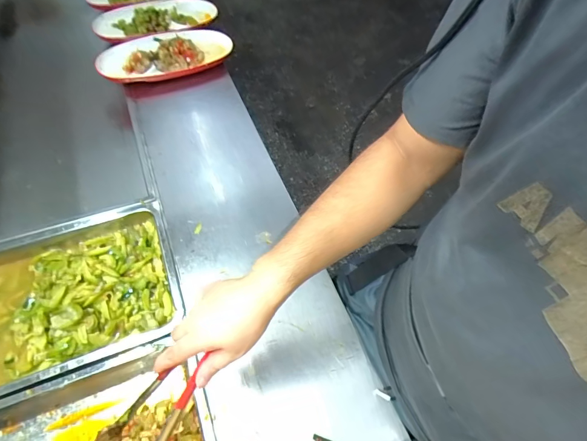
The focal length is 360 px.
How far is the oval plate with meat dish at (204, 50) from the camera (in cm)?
86.8
